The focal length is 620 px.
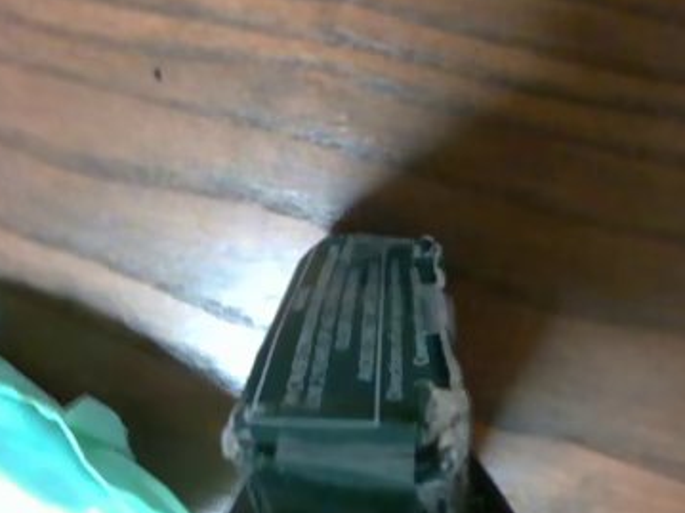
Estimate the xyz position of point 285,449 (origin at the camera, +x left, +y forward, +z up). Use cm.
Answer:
(0.6, 6.1, -1.9)

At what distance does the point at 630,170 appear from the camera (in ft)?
0.336

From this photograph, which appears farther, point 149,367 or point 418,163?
point 149,367

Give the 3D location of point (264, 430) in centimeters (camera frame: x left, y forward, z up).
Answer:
(0.8, 6.2, -1.7)

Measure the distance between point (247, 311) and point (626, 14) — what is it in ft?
0.278

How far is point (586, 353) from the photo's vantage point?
0.368ft

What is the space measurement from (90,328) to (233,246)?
0.040 m

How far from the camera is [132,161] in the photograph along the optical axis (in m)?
0.121

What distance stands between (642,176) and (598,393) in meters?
0.040

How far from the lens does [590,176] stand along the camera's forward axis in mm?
104

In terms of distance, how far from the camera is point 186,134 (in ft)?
0.384

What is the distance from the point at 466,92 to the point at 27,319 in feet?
0.342

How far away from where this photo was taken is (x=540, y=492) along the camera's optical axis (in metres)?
0.121

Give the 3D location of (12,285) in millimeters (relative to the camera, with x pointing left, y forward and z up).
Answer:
(72, 135, -6)

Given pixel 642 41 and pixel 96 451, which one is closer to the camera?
pixel 642 41

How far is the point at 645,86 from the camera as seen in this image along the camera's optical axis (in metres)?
0.099

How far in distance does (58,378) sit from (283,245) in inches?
2.51

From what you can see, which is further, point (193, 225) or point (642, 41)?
point (193, 225)

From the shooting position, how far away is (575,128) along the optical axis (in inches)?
4.04

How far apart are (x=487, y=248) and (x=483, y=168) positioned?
1.4cm

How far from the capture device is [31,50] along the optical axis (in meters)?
0.119
